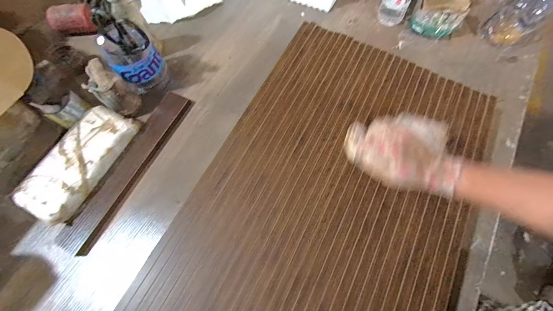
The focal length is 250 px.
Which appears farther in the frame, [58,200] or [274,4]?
[274,4]

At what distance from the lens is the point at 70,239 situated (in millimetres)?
456

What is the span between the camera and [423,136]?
40.4 cm

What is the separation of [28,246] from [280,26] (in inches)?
28.84

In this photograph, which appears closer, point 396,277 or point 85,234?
point 396,277

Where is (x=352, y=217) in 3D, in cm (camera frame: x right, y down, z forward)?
(12.3, 10.1, 39.7)

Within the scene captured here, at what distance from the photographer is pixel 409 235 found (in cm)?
38.0

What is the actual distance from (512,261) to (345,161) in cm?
132.0

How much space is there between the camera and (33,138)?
0.542m

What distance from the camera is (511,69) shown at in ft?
1.887

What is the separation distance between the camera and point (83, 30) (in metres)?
0.689

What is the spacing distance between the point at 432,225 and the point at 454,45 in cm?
48.1

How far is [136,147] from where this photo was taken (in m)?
0.523

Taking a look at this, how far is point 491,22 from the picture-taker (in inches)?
22.71

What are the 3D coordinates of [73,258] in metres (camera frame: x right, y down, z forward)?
(-0.376, 0.191, 0.453)

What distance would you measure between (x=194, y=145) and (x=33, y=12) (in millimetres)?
608

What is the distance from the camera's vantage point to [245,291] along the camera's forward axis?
36.7 cm

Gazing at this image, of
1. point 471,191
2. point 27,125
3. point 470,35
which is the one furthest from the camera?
point 470,35

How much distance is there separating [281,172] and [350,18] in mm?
502

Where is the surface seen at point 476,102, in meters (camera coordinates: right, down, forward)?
(0.381, -0.101, 0.467)

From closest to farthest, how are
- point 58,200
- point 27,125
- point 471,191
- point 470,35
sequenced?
point 471,191, point 58,200, point 27,125, point 470,35

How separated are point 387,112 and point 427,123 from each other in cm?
7.0

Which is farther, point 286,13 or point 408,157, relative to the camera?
point 286,13
